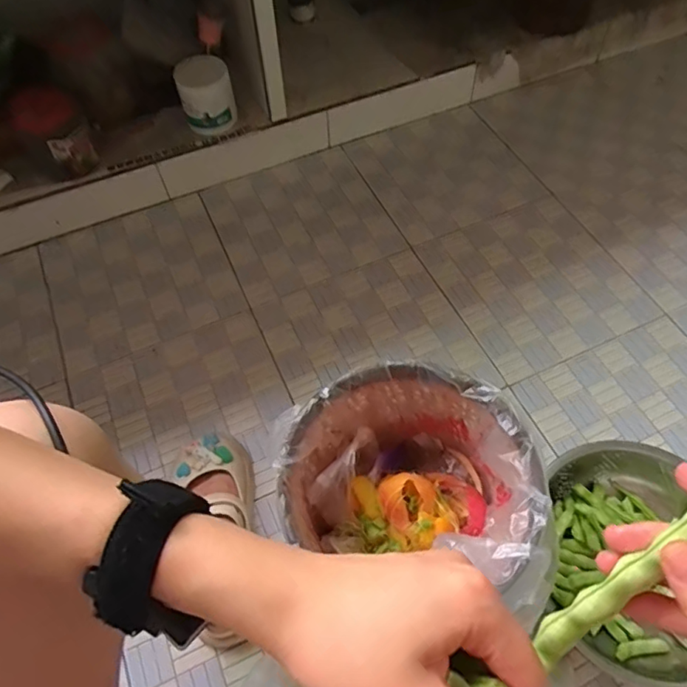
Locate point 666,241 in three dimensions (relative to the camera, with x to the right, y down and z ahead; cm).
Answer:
(56.9, -18.0, 94.2)

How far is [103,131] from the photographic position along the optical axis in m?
0.938

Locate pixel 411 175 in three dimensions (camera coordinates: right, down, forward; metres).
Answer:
(0.133, -0.327, 1.039)

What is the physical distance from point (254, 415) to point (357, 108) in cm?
64.1

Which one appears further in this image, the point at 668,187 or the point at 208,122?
the point at 668,187

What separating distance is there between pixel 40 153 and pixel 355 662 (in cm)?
95.8

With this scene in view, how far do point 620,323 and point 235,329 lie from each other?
616 millimetres

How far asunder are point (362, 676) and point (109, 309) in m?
0.808

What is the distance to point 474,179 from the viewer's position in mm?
1035

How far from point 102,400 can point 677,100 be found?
130.2cm

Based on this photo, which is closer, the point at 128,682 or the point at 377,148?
the point at 128,682

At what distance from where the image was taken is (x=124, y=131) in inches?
37.02

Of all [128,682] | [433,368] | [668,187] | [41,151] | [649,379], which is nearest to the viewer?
[433,368]

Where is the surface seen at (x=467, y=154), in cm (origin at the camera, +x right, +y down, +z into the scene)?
(25.1, -38.2, 107.9)

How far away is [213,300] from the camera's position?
35.41 inches

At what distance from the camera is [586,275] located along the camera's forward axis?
90.2cm

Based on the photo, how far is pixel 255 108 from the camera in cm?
94.0

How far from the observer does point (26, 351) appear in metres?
0.817

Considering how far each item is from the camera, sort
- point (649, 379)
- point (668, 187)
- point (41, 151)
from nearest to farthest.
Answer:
point (649, 379), point (41, 151), point (668, 187)

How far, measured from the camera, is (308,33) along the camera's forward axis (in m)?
1.148

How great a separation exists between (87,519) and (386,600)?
116 millimetres

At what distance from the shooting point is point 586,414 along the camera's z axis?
0.764 metres

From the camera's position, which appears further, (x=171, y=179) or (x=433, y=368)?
(x=171, y=179)
